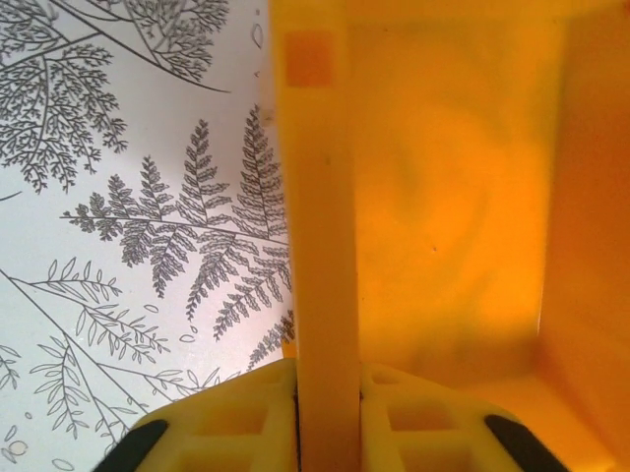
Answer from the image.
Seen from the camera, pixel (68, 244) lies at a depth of 12 cm.
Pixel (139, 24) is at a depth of 11 cm.
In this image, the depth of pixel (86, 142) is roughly 12 cm.
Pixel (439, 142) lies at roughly 14 cm from the camera.
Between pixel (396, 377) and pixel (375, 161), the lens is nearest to pixel (396, 377).
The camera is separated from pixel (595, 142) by 13 cm.
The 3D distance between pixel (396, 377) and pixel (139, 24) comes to 12 cm.
